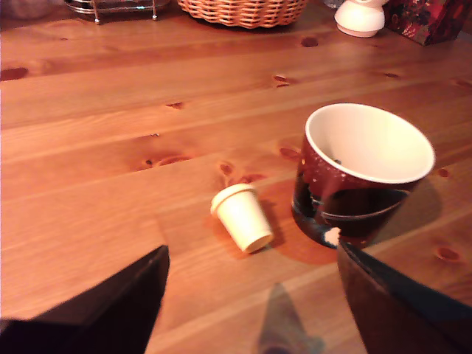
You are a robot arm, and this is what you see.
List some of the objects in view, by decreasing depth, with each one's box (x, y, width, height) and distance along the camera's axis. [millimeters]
1. dark red box: [384, 0, 88, 46]; 543 mm
2. white ceramic object: [335, 0, 53, 38]; 537 mm
3. dark red cup: [292, 103, 143, 145]; 267 mm
4. small beige cup: [210, 184, 64, 69]; 229 mm

